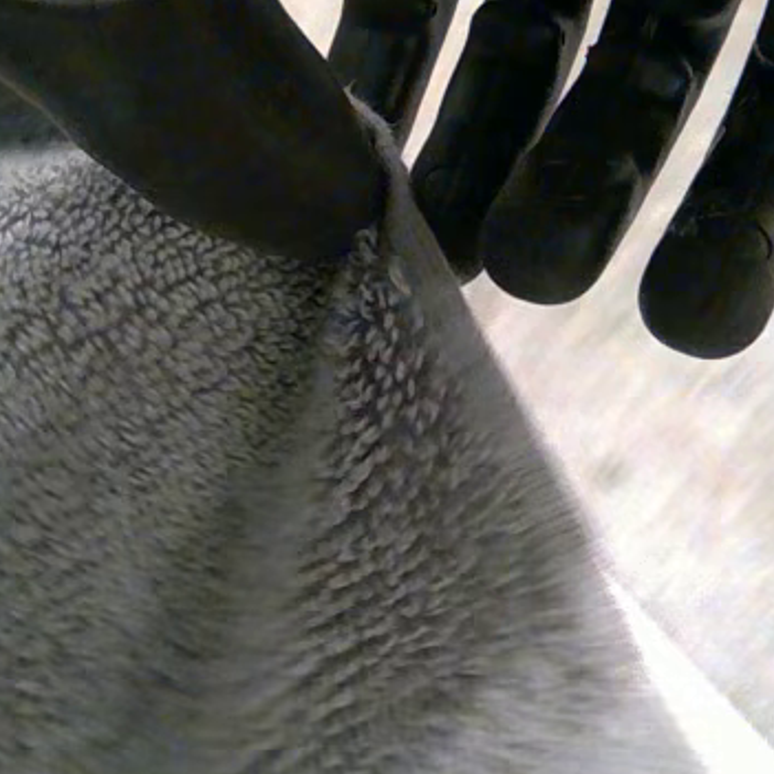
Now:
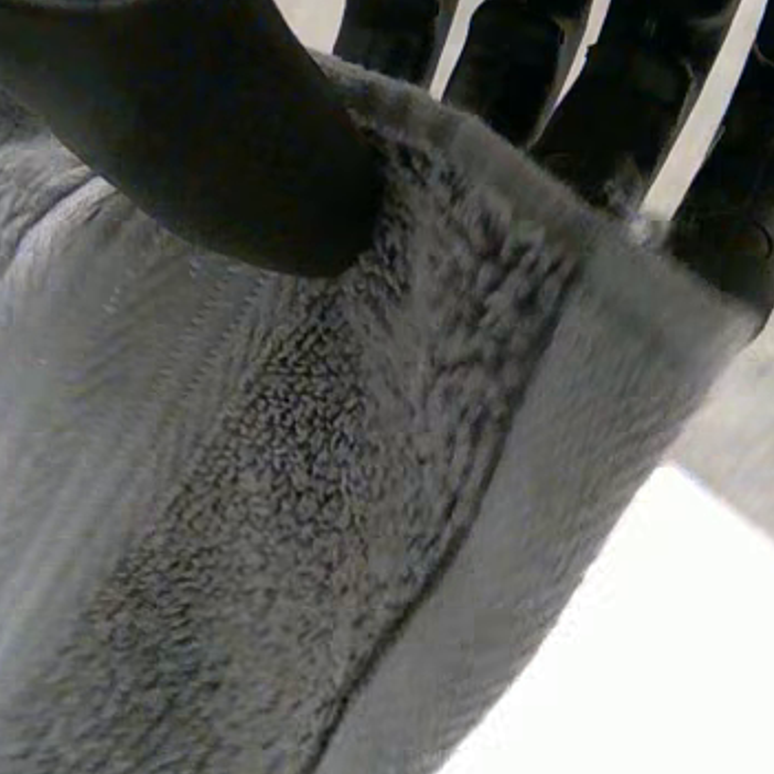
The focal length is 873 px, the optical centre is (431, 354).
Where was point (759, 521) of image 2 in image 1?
out of view
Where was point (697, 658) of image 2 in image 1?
out of view
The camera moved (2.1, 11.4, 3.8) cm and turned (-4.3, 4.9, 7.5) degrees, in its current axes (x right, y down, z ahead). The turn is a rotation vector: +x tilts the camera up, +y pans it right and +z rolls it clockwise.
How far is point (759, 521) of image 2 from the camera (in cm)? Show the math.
Match in image 1: out of view, so can't triangulate
Estimated depth ~ 66.7 cm
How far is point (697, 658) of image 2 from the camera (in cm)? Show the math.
Match in image 1: out of view, so can't triangulate
Estimated depth ~ 51.3 cm
